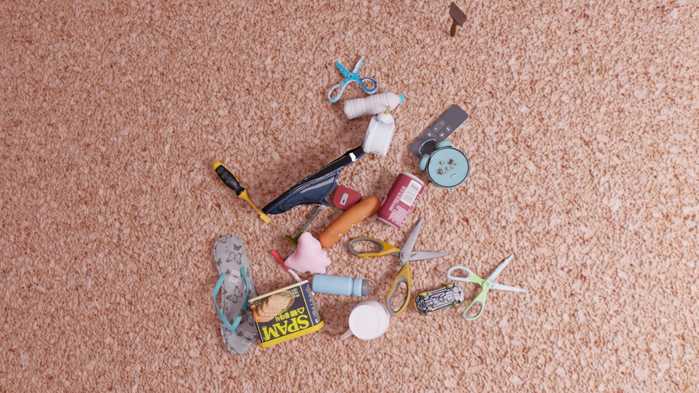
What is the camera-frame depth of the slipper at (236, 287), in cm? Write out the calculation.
Edge pixels: (233, 235), (236, 355)
Real size parallel to the image plane ≈ 26.8 cm
Size in pixels = √((236 - 233)² + (355 - 235)²) = 120 px
Focal length ≈ 500 px
Depth = focal length · real size / size in pixels = 500 · 26.8 / 120 = 111.7 cm
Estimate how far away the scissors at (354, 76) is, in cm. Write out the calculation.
Edge pixels: (327, 96), (377, 84)
Real size parallel to the image plane ≈ 11.9 cm
Size in pixels = √((377 - 327)² + (96 - 84)²) = 51 px
Depth = focal length · real size / size in pixels = 500 · 11.9 / 51 = 116.7 cm
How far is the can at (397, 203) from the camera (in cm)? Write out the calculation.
Edge pixels: (414, 175), (386, 224)
Real size parallel to the image plane ≈ 12.0 cm
Size in pixels = √((414 - 386)² + (224 - 175)²) = 56 px
Depth = focal length · real size / size in pixels = 500 · 12.0 / 56 = 107.1 cm
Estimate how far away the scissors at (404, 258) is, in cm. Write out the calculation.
Edge pixels: (353, 239), (400, 313)
Real size parallel to the image plane ≈ 18.9 cm
Size in pixels = √((400 - 353)² + (313 - 239)²) = 88 px
Depth = focal length · real size / size in pixels = 500 · 18.9 / 88 = 107.4 cm
